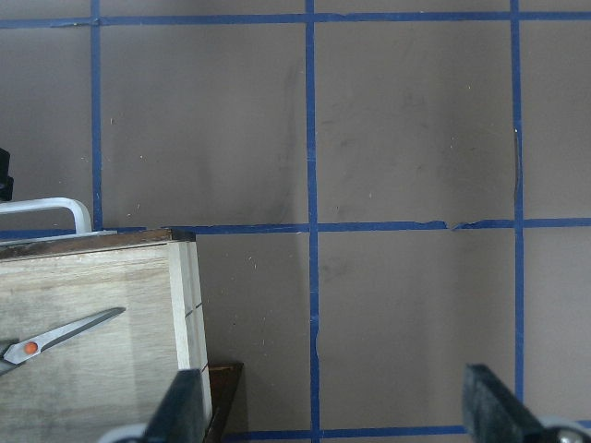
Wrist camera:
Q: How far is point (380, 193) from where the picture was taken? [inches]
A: 19.3 inches
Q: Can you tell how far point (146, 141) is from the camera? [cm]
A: 48.5 centimeters
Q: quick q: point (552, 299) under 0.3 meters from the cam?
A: nope
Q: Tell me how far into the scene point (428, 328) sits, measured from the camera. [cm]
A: 49.5 centimeters
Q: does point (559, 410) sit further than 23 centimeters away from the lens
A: yep
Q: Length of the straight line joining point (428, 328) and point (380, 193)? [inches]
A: 6.5 inches
